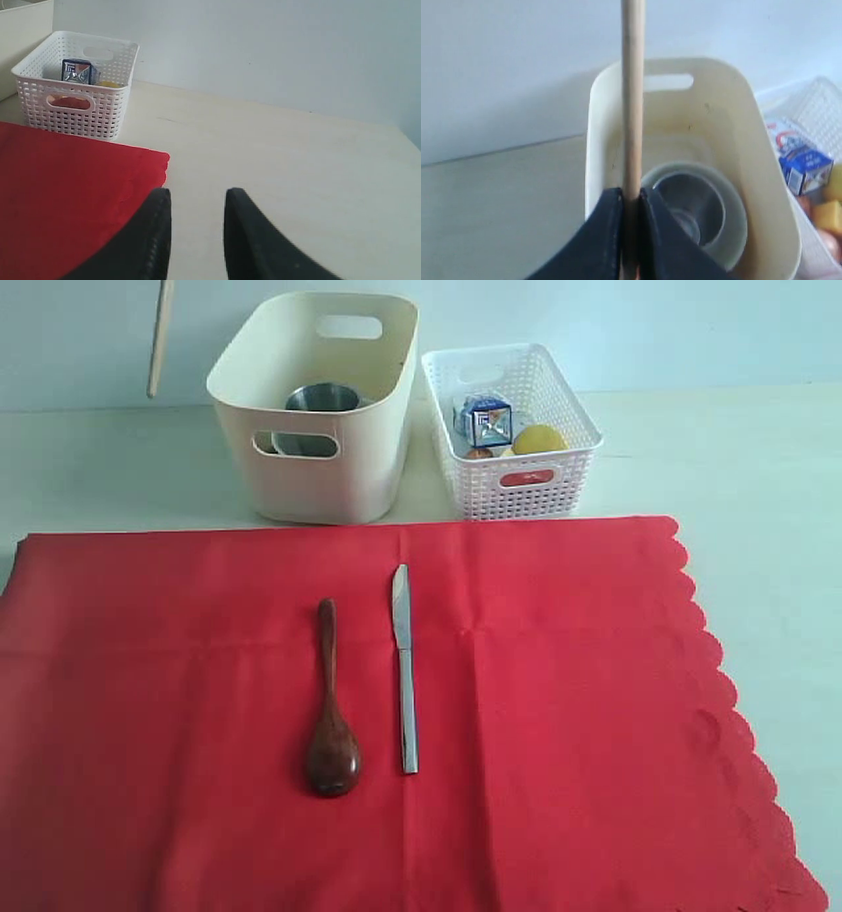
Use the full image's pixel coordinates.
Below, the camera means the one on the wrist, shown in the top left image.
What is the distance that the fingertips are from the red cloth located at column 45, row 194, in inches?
about 12.0 inches
